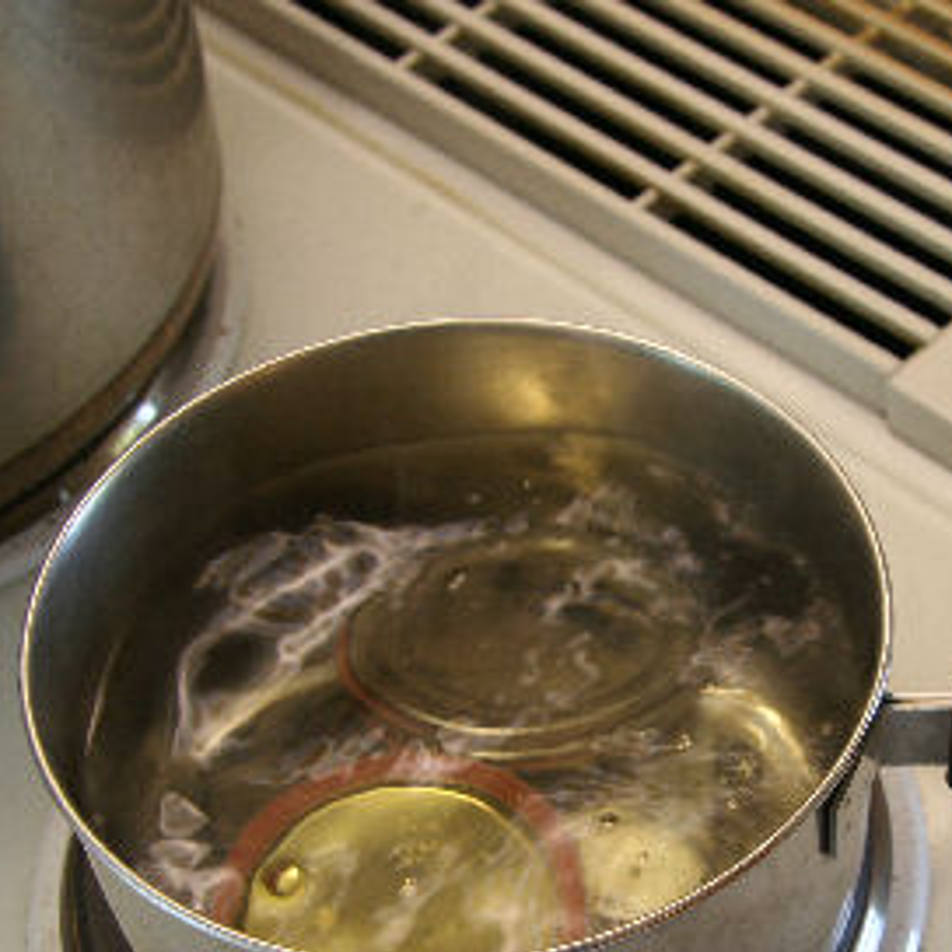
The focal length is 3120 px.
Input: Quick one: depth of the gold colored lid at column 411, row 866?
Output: Close to 0.695m.
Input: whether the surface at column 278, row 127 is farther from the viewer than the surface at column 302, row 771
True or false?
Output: True.
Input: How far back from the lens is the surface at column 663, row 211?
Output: About 0.822m from the camera.
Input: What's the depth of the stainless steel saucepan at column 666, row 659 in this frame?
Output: The depth is 0.742m.
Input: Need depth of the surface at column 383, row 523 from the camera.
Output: The depth is 0.759m.
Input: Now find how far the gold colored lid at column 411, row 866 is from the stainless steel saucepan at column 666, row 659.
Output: approx 0.086m
